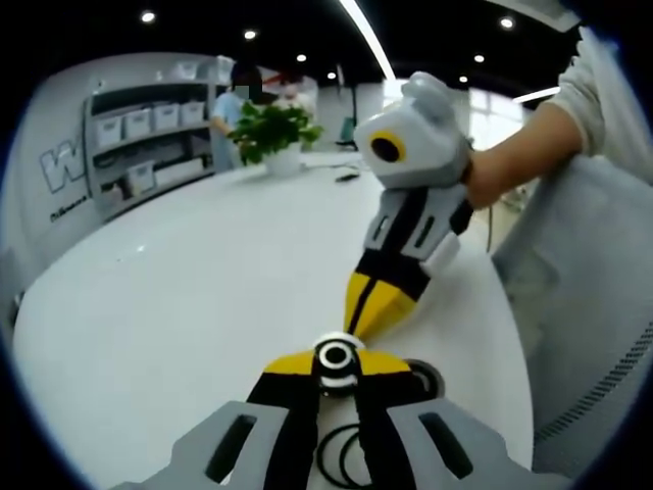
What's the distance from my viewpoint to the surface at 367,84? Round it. About 362 centimetres.
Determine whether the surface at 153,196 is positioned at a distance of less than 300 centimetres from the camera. Yes.
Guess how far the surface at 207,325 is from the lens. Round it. About 16 centimetres.
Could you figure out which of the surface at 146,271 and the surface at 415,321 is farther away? The surface at 146,271.
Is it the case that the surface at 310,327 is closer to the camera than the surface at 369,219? Yes.
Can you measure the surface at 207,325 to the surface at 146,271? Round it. About 19 centimetres.
